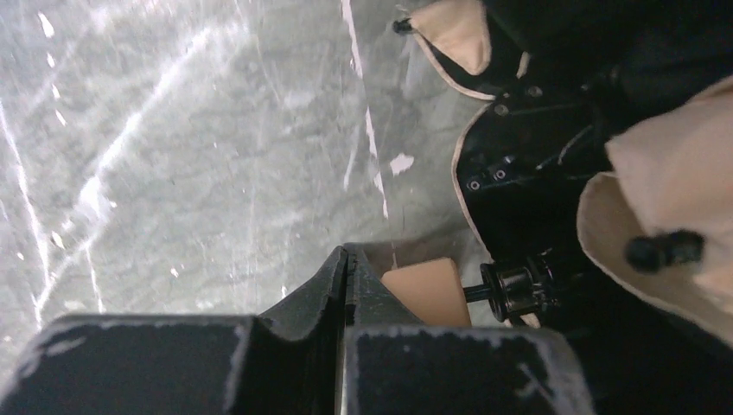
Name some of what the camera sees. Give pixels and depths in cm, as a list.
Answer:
- black shaft (512,289): 11.9 cm
- tan handle knob (428,290): 11.7 cm

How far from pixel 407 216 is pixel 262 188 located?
0.187 feet

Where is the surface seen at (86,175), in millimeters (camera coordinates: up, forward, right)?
(13, 143, -108)

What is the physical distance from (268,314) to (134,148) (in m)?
0.097

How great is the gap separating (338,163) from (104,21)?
9.1cm

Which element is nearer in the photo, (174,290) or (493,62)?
(493,62)

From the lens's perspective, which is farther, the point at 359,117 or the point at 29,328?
the point at 29,328

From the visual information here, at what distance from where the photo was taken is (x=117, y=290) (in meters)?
0.162

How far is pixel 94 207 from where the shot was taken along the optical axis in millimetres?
148

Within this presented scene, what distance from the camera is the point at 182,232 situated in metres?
0.151

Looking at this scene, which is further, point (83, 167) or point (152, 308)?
point (152, 308)

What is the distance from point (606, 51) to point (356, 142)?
83 millimetres

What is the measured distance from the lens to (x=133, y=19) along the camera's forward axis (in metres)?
0.123

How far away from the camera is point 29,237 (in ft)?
0.504

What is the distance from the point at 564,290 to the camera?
0.379ft

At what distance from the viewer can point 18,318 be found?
0.169 m

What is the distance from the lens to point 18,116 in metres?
0.135

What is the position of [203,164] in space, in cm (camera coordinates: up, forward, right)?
(1.7, 14.0, -6.1)
